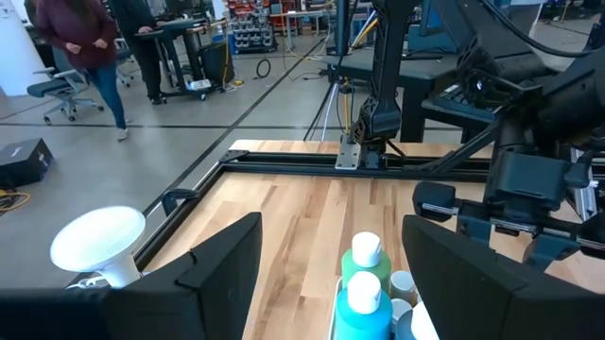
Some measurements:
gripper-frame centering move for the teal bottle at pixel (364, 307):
Right 1.5 in / down 5.2 in.
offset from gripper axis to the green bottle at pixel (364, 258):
Right 1.8 in / down 4.7 in.
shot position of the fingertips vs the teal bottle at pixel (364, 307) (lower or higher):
Higher.
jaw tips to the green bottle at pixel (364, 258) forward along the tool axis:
5.8 in.
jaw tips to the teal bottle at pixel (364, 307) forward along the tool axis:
3.9 in.
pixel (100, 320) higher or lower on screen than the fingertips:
Lower.
